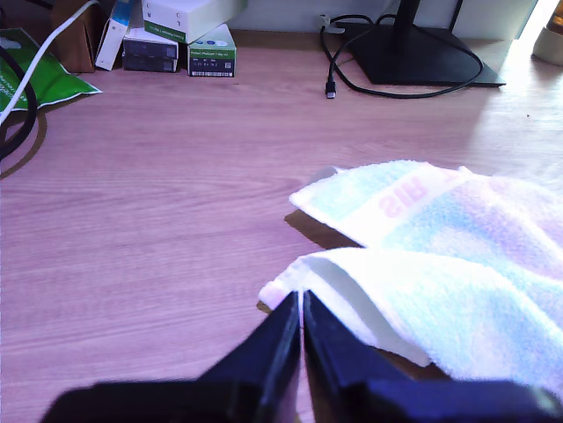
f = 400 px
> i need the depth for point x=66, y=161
29.4 cm.
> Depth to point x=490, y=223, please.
29.2 cm.
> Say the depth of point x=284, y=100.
39.8 cm.
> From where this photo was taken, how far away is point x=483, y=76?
50.0 cm.
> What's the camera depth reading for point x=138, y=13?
43.1 cm.
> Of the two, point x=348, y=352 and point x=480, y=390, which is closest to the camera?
Point x=480, y=390.
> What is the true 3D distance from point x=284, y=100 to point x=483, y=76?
27.5 cm.
